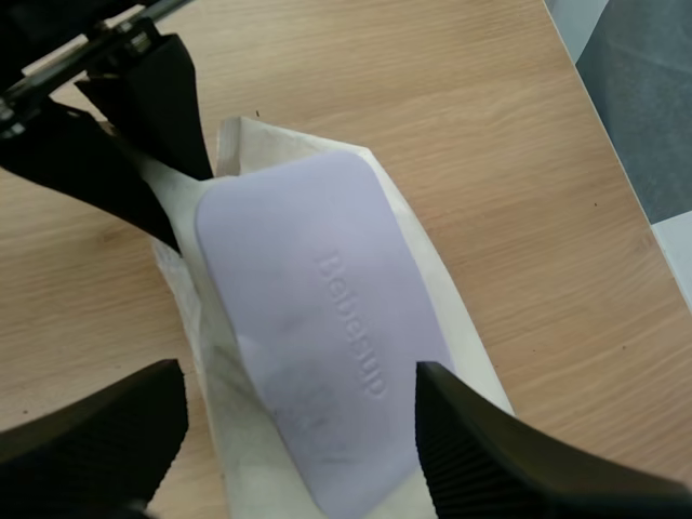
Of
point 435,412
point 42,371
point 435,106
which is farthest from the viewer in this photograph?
point 435,106

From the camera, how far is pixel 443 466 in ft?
0.292

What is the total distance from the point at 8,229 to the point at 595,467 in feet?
0.834

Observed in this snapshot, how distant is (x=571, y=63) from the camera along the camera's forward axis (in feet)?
0.989

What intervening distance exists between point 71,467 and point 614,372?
27.7cm

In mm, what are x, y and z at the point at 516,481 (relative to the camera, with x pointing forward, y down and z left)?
(60, 32, -24)

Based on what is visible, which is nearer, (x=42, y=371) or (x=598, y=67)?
(x=42, y=371)

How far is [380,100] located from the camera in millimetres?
263

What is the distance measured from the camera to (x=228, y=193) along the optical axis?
13.6 cm

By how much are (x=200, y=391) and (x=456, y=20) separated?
28.9 centimetres

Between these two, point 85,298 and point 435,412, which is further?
point 85,298

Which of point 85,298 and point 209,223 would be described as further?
point 85,298

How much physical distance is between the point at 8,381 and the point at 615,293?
33.5cm

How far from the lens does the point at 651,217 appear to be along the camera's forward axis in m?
0.282

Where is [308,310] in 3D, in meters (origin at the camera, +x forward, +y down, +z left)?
(0.140, 0.016, 0.013)

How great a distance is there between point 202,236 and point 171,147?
0.031 metres

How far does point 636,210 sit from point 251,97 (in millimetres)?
263

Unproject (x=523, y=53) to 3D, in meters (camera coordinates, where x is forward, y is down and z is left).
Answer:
(0.295, -0.149, -0.124)

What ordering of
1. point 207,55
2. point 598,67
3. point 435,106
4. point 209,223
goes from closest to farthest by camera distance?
point 209,223
point 207,55
point 435,106
point 598,67

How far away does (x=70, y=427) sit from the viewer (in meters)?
0.072

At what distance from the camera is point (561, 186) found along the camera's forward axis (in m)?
0.275

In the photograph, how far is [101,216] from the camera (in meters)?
0.215

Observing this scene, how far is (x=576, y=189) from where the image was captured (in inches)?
10.89
